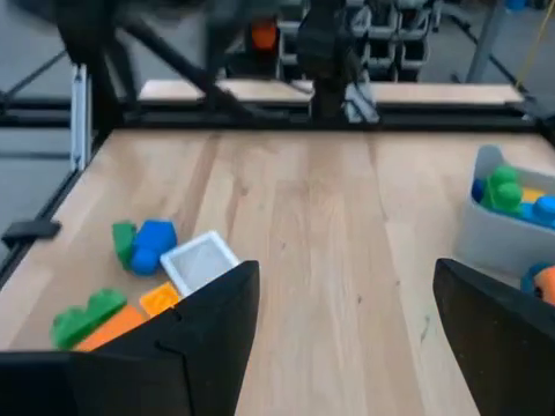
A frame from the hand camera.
Looking down the gripper's axis, the fingertips are behind the grey tray at 501,244 by 25 centimeters.
The horizontal offset in the image from the tool tip to the grey tray at 501,244 is 19 centimeters to the right.
